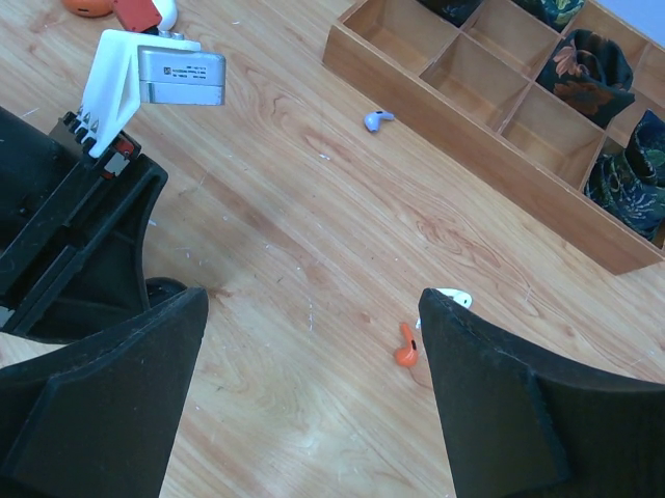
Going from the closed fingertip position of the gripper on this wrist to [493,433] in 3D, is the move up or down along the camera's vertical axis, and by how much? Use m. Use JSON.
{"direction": "down", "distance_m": 0.021}

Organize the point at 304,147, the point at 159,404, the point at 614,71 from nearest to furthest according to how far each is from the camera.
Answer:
the point at 159,404
the point at 304,147
the point at 614,71

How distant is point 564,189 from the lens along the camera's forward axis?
1.106 feet

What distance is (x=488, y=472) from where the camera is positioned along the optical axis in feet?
0.288

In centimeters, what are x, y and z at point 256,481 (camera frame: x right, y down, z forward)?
(-4.7, 15.1, 25.6)

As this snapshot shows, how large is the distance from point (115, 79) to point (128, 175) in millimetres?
42

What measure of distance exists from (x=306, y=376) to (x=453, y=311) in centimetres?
19.1

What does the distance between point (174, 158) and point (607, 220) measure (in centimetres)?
36.2

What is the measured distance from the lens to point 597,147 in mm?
362

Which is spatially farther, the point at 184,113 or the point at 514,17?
the point at 514,17

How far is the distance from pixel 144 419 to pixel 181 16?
389 mm

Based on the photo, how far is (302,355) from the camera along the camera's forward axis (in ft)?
0.952

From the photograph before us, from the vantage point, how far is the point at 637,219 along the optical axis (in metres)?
0.339

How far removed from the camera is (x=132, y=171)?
185 millimetres

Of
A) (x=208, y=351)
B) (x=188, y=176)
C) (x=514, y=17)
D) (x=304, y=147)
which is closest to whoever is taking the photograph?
(x=208, y=351)

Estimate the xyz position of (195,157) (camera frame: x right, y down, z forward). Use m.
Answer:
(-0.108, -0.072, 0.327)

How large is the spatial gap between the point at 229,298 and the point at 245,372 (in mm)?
54

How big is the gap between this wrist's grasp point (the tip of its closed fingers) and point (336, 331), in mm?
159

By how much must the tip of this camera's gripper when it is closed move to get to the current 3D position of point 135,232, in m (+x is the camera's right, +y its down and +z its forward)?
(-0.090, -0.026, 0.051)

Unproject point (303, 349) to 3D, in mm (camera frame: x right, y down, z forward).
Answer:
(-18, 74, 292)

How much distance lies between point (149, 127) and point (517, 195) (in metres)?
0.328

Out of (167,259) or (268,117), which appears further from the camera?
(268,117)

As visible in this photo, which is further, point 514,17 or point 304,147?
point 514,17

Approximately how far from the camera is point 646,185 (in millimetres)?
331

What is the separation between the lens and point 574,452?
0.196 feet

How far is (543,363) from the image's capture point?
0.080 meters

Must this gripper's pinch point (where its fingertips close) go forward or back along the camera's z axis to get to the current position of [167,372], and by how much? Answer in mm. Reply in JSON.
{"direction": "back", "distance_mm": 34}
